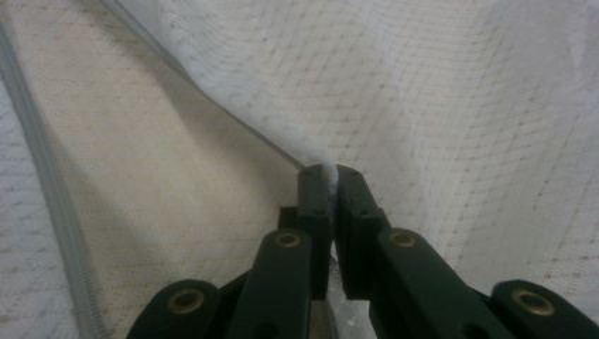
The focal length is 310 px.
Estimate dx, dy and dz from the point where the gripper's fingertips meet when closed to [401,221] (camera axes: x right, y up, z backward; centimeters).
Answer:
(4.1, -1.9, -3.6)

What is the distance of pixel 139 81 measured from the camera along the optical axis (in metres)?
0.112

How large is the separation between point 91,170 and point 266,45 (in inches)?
3.09

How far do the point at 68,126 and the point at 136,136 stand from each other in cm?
2.8

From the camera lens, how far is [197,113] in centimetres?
11.3

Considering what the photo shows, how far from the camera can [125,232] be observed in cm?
11.3

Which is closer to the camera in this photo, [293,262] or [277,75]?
[293,262]

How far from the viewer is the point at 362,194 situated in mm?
83

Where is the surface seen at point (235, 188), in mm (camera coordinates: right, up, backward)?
(-23, -7, -109)

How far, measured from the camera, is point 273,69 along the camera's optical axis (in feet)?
0.407

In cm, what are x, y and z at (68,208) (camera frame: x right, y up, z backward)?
(-7.1, -1.2, -9.4)

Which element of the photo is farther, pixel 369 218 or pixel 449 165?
pixel 449 165

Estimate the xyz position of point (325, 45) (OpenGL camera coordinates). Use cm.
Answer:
(1.3, 6.1, -15.1)

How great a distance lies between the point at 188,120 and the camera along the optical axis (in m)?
0.112

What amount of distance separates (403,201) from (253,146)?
0.080 meters

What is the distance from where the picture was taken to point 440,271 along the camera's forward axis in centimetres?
5.7

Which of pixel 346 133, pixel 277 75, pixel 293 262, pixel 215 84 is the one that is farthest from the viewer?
pixel 346 133

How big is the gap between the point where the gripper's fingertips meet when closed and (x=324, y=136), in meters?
0.044

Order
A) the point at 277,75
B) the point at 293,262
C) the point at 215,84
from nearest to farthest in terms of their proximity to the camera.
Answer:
the point at 293,262 < the point at 215,84 < the point at 277,75

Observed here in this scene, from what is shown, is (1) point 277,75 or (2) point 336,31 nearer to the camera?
(1) point 277,75

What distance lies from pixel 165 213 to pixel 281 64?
7.5cm

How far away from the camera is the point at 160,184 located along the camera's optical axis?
0.102 m

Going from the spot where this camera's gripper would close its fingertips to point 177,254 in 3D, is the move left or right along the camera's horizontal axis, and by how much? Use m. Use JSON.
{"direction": "left", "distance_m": 0.055}

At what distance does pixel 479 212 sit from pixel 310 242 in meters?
0.136

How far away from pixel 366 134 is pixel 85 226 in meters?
0.120

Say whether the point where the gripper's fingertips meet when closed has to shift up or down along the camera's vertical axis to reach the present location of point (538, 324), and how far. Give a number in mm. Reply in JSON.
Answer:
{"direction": "down", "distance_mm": 18}

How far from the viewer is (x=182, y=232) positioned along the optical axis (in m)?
0.118
